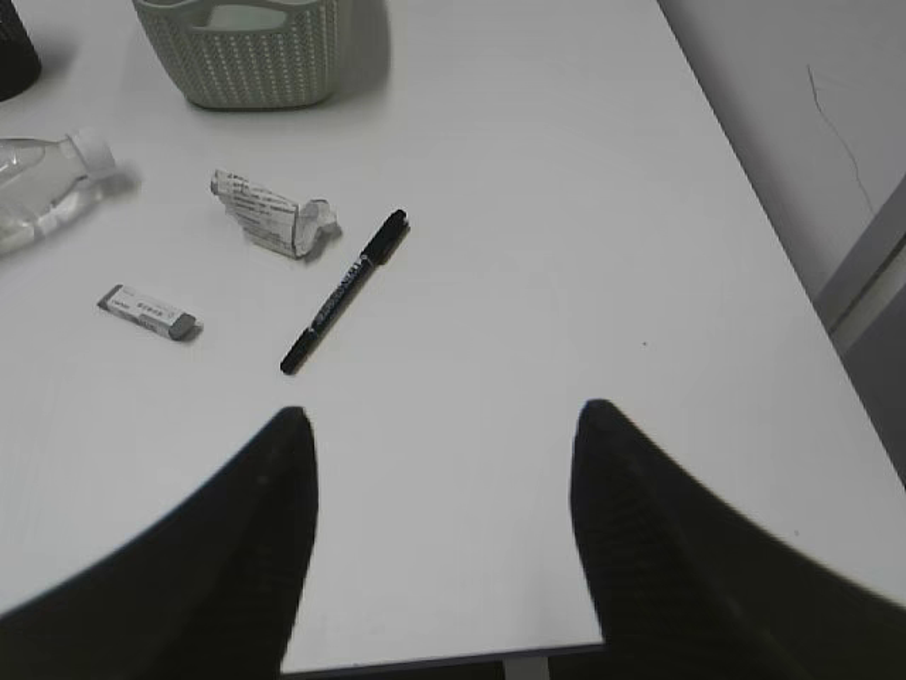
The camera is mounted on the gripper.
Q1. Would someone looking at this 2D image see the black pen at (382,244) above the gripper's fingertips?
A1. Yes.

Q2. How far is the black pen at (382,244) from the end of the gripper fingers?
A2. 33.0 centimetres.

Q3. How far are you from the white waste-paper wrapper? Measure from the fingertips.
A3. 33.2 centimetres.

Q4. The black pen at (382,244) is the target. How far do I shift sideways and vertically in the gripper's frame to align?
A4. 3.6 centimetres to the left, then 6.9 centimetres down.

